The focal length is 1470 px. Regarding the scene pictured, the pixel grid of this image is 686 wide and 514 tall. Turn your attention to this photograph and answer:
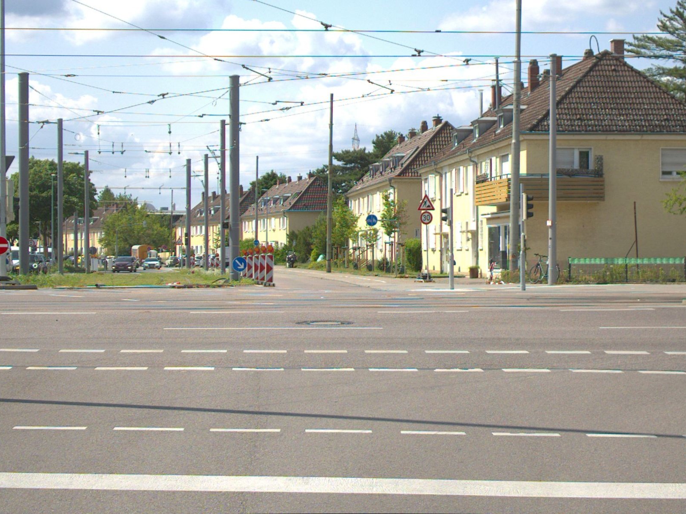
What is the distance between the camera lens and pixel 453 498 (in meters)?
8.57

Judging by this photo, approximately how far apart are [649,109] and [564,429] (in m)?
54.3

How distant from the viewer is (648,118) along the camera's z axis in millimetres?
63646

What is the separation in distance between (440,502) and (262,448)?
87.5 inches

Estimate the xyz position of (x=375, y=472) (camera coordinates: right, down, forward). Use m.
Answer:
(0.20, 1.36, 9.33)

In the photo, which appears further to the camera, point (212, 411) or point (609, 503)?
point (212, 411)

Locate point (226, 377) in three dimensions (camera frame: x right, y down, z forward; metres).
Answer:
(-1.15, 1.18, 14.50)

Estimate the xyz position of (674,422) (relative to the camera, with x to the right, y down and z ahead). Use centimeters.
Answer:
(269, 133, 1190)

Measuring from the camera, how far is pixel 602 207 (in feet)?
207

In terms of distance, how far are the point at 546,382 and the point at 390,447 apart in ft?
14.4

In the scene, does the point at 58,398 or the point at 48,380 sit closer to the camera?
the point at 58,398

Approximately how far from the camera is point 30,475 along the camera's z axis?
8.97m

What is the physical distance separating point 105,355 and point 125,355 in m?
0.22

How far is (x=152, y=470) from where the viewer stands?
929cm

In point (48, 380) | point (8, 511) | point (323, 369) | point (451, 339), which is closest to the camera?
point (8, 511)

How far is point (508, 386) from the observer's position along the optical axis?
14077mm

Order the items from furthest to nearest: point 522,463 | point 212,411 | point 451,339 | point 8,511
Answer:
point 451,339, point 212,411, point 522,463, point 8,511

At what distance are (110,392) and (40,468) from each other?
13.5 feet

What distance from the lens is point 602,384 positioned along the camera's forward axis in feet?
47.2

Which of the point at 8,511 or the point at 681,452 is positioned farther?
the point at 681,452

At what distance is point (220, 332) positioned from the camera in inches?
775

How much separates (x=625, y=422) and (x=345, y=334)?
25.2 ft

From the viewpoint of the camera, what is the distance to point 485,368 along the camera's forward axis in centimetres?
1560
